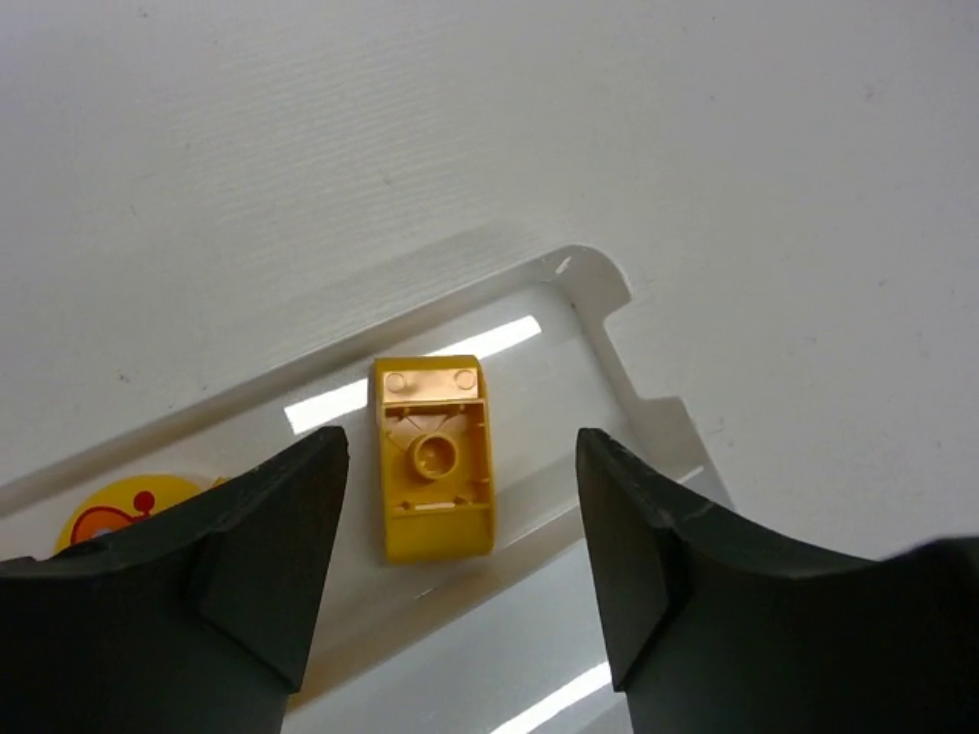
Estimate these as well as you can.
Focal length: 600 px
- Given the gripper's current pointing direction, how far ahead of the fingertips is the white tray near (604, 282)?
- 0.079 meters.
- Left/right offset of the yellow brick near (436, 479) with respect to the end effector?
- Left: 0.010 meters.
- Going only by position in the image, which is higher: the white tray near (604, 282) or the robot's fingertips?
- The white tray near (604, 282).
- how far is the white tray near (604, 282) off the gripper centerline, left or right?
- Right: 0.046 meters.
